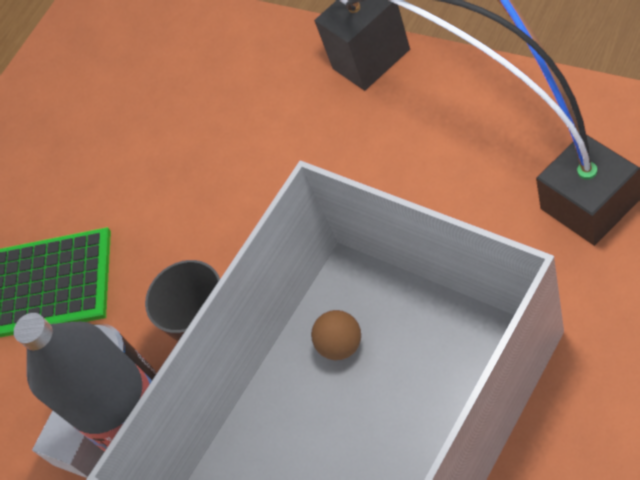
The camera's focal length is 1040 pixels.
the bottle physical width (cm):
8.6
the ball - width (cm):
5.5
larger camera distance the cube or the bottle:
cube
